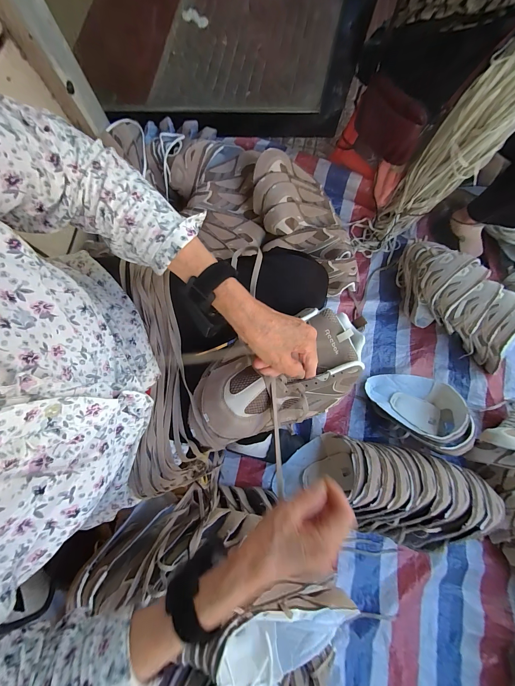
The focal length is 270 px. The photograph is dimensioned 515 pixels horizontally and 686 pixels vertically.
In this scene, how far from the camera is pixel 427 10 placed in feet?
1.751

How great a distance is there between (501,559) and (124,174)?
49.07 inches

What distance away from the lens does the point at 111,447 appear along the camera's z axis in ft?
0.908

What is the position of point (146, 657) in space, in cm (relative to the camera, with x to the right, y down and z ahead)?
(-9.7, 27.5, 23.2)

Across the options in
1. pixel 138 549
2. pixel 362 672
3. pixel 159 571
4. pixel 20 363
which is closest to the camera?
pixel 20 363

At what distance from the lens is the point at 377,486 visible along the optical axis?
0.603 metres

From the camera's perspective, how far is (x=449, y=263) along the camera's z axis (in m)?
0.725

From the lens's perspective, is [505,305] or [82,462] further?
[505,305]

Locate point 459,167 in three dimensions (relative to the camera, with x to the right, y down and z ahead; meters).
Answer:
(0.500, -0.435, 0.659)

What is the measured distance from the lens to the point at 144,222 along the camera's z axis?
0.860 feet

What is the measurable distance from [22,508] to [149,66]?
116.8cm

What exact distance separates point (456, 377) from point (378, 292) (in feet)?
1.220

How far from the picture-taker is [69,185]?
238mm

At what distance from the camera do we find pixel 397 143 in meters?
0.690

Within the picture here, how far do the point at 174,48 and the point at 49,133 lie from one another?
4.266 feet

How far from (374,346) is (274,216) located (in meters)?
0.510

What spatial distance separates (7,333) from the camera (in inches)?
7.27

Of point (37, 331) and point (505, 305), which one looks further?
point (505, 305)

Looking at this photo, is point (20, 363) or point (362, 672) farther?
point (362, 672)

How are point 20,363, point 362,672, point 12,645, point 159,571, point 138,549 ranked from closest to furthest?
point 20,363
point 12,645
point 159,571
point 138,549
point 362,672

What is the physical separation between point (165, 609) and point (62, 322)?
0.949 ft

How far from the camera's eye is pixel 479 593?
0.742 m

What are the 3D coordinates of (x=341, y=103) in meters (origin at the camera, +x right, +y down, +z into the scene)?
(0.289, -0.820, 0.911)
